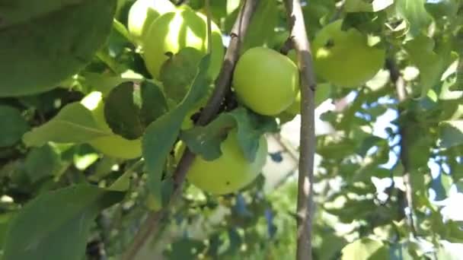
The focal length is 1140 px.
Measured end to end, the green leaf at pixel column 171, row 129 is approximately 4 inches.
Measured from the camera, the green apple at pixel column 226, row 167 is 32 inches away.
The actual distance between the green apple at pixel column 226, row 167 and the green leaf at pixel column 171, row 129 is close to 3 inches.
